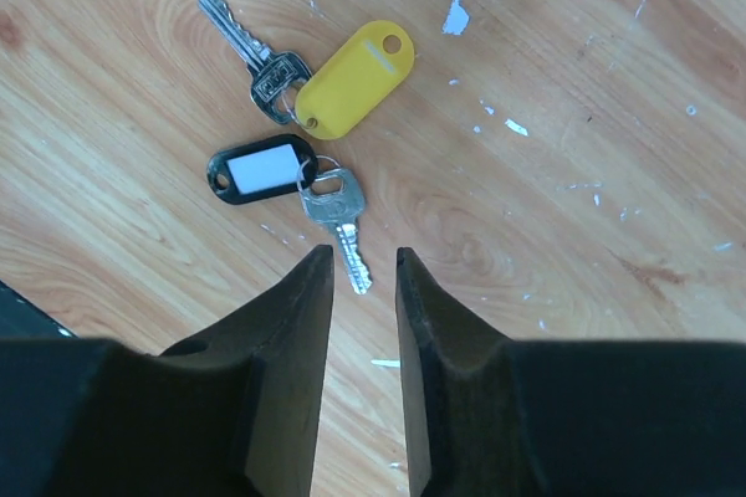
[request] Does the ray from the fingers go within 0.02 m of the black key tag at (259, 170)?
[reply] no
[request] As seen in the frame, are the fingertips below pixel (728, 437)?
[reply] No.
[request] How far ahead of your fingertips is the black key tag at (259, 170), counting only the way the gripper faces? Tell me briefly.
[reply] Roughly 0.043 m.
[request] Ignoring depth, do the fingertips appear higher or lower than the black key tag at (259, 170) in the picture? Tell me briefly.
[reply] In the picture, the fingertips appear lower than the black key tag at (259, 170).
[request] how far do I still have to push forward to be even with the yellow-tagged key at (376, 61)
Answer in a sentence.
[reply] The yellow-tagged key at (376, 61) is 0.057 m ahead.
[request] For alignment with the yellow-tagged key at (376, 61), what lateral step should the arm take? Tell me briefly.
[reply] 0.004 m right, more or less.
